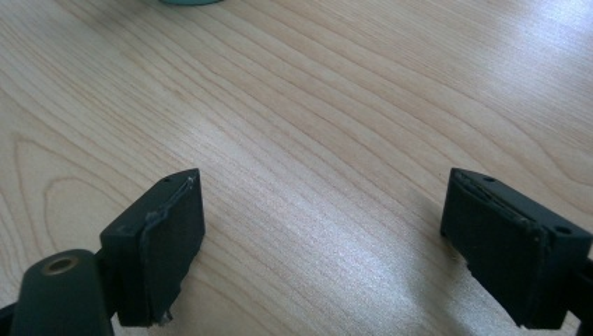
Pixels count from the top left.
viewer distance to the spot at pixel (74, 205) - 0.108 m
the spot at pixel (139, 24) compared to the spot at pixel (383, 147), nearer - the spot at pixel (383, 147)
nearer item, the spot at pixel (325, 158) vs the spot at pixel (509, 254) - the spot at pixel (509, 254)
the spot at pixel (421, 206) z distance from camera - 0.106 m
